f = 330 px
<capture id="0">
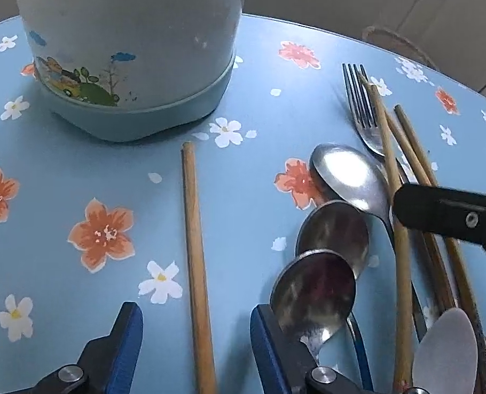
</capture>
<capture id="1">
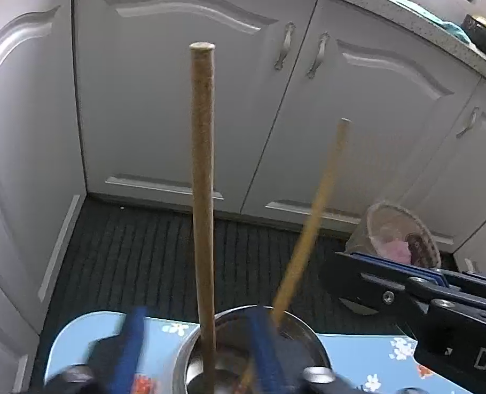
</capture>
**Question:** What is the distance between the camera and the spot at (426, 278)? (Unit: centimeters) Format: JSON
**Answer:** {"answer_cm": 11.5}

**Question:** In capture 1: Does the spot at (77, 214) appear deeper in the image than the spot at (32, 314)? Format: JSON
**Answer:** {"answer": true}

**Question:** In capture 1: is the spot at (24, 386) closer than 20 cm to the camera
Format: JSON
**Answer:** {"answer": false}

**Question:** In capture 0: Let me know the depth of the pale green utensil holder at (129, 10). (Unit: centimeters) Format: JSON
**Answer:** {"answer_cm": 9.1}

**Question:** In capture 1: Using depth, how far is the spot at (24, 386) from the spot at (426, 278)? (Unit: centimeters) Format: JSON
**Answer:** {"answer_cm": 72.8}

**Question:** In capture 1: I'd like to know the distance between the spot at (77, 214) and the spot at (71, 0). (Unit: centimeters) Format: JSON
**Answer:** {"answer_cm": 55.7}

